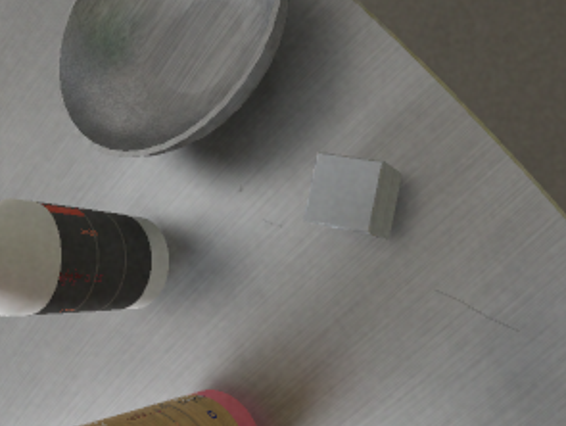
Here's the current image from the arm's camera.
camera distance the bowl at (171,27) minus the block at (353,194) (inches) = 3.6
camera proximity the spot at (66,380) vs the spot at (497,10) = spot at (66,380)
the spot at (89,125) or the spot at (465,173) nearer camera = spot at (465,173)
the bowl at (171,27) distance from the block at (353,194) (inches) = 6.6
